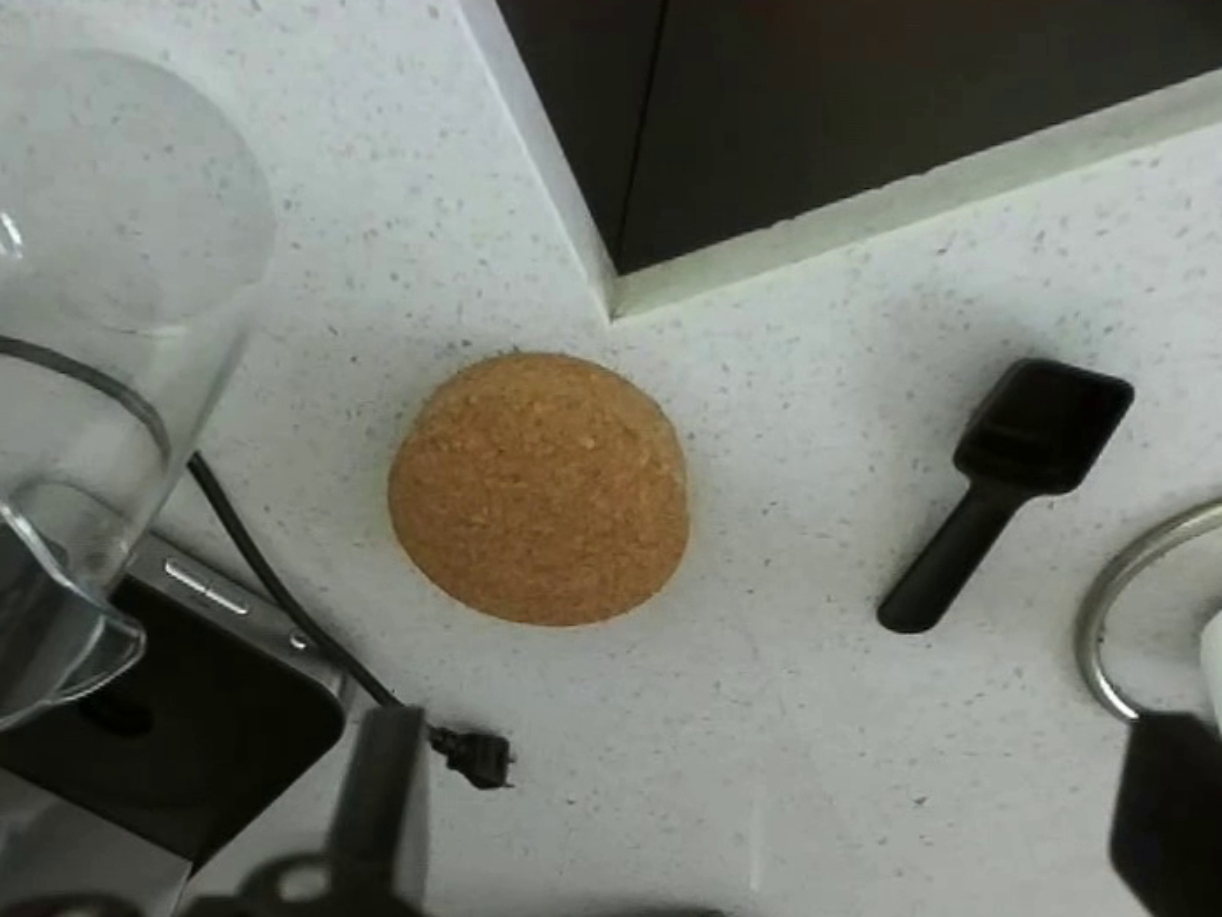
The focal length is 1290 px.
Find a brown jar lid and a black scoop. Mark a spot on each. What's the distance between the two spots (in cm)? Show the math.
Brown jar lid: pixel (540, 523), depth ≈ 47.7 cm
Black scoop: pixel (1040, 430), depth ≈ 45.1 cm
Offset across the image ≈ 17.7 cm
Depth offset = 47.7 - 45.1 = 2.6 cm
Total distance = √(offset across the image² + depth offset²) = √(17.7² + 2.6²) = 17.9 cm
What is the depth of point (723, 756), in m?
0.601
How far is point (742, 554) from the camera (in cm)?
51.8
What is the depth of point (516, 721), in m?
0.606
